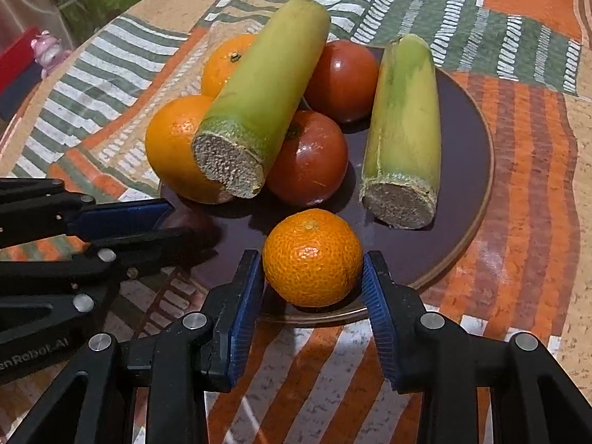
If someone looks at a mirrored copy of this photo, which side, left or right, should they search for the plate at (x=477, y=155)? left
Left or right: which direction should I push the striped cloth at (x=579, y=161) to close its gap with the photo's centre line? left
